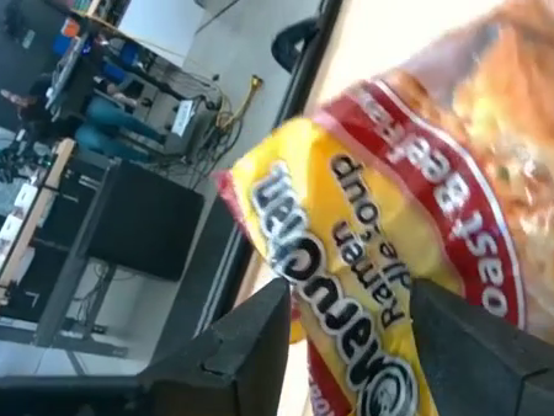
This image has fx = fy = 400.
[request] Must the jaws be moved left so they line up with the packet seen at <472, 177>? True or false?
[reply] false
